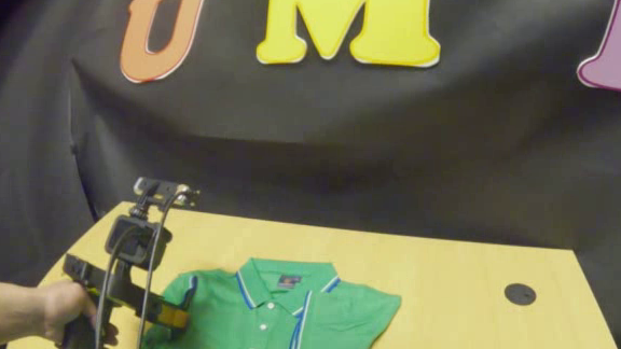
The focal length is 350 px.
How far is the spot at x=536, y=124 from the table near x=468, y=348? (in cm)
Answer "none" if you can't see it.
=> 40.4 centimeters.
Find the depth of the spot at x=209, y=163. (in cm)
=> 78.7 centimeters.
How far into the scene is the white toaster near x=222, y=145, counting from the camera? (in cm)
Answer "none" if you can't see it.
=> none
The shirt near x=253, y=348 is how far from the camera? (in cm)
Answer "none" if you can't see it.
=> 41.5 centimeters.
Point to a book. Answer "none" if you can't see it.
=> none
what is distance of the spot at x=453, y=176 to the camera
(in cm)
=> 56.7 centimeters.
